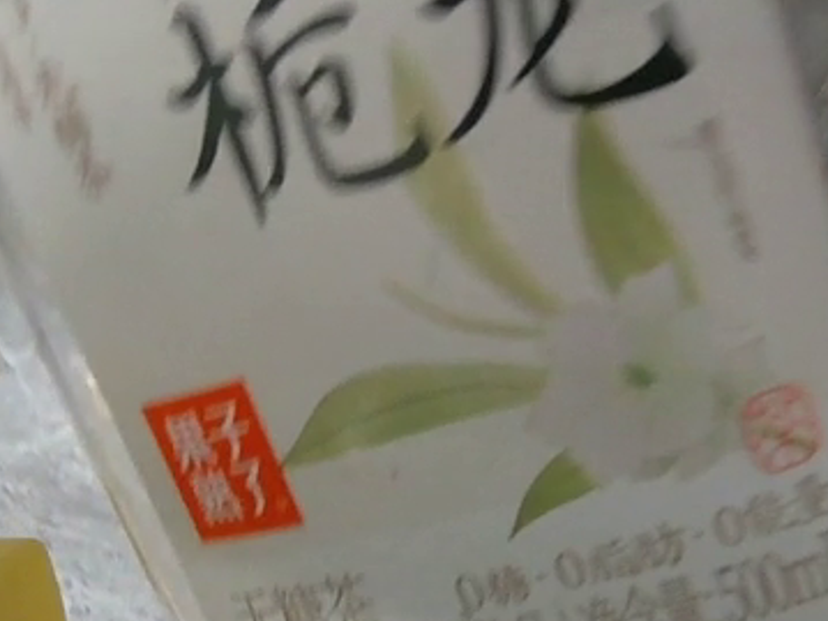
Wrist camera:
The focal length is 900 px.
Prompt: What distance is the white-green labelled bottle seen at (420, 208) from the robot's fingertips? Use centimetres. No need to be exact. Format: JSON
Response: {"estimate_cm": 5}

